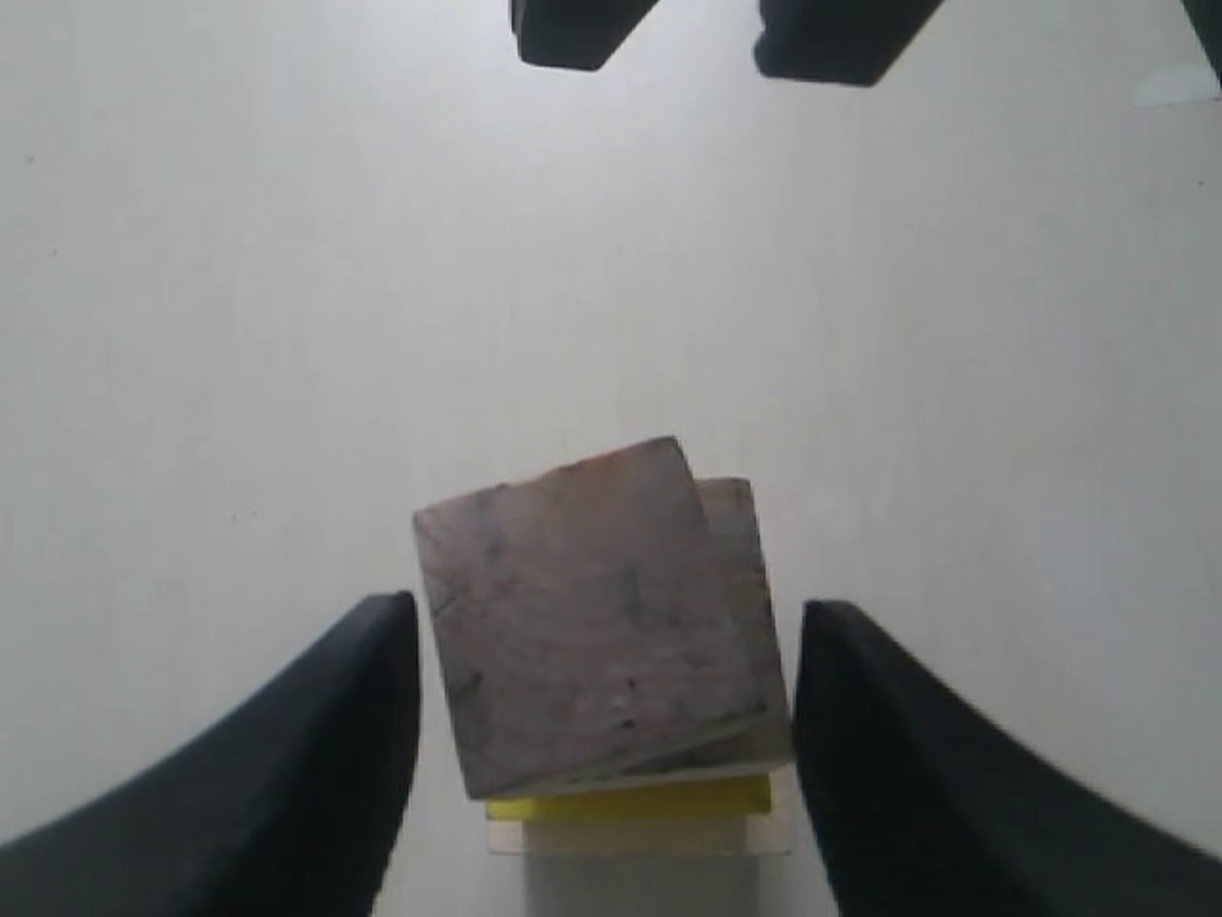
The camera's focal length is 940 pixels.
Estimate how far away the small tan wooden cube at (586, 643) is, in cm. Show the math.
Actual size ~ 3.8 cm
Endpoints: (538, 478), (624, 771)
Size in pixels = sqrt((624 - 538)**2 + (771 - 478)**2) = 305 px
Distance from the camera = focal length * actual size / size in pixels = 940 * 3.8 / 305 = 11.7 cm
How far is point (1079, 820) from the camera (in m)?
0.072
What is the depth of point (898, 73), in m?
0.437
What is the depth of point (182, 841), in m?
0.066
